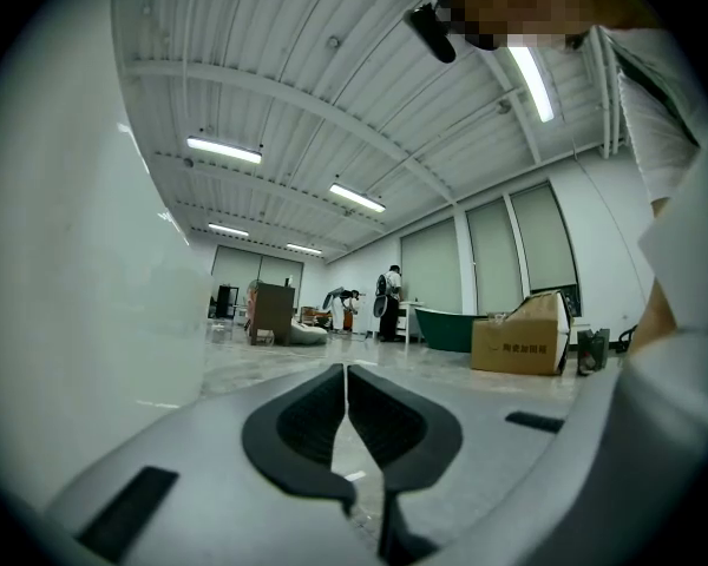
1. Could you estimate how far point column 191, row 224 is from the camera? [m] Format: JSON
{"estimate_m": 4.57}
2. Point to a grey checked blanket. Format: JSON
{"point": null}
